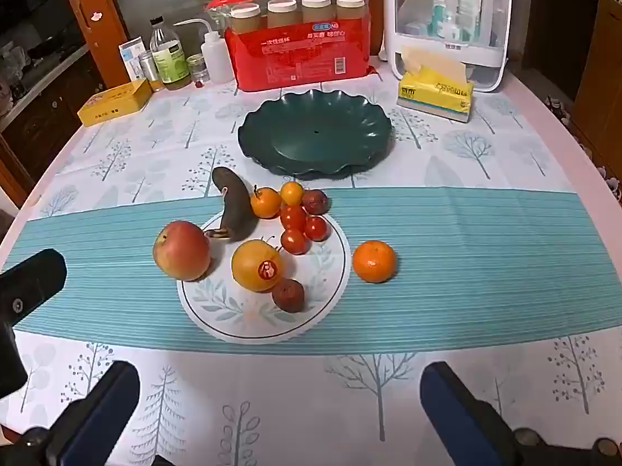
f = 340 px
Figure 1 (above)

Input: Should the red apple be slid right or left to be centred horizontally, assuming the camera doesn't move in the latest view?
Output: right
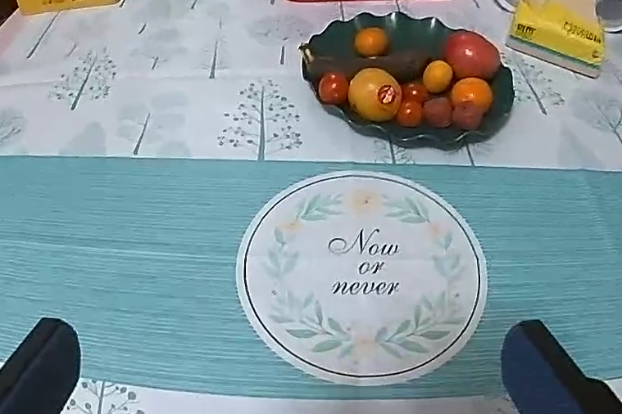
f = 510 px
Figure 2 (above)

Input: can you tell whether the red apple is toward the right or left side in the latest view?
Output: right
